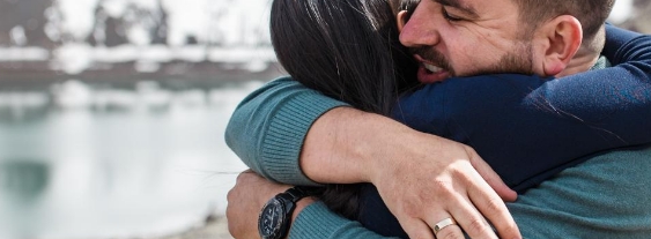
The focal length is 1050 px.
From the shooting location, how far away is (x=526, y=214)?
1.39 metres

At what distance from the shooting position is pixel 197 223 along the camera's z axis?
74.6ft

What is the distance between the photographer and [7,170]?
3504 cm

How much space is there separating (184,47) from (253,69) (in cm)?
1848

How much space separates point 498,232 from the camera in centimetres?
137

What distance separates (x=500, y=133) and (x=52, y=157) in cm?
3548

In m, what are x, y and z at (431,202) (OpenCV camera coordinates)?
(0.14, 0.11, 1.39)

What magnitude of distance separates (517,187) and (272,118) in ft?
1.35

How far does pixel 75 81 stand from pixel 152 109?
320 cm

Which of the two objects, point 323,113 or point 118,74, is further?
point 118,74

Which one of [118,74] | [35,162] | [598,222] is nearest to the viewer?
[598,222]

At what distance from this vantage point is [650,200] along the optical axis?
1.40 meters

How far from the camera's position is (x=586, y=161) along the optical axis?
1.41 meters

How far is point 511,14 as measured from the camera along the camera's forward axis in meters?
1.46

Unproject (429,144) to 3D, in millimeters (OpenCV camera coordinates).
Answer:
(142, 35, 1430)

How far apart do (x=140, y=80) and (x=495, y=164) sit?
29.6 m

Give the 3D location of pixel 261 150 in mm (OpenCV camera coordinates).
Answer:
(-97, 48, 1647)

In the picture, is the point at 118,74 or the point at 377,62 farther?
the point at 118,74

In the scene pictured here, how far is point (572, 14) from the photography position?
1.49 m

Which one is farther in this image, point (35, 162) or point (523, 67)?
point (35, 162)

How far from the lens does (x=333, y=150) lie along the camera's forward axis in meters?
1.52

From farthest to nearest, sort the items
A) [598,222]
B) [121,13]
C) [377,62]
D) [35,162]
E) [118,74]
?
[35,162], [118,74], [121,13], [377,62], [598,222]

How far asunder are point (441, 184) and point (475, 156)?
9 cm
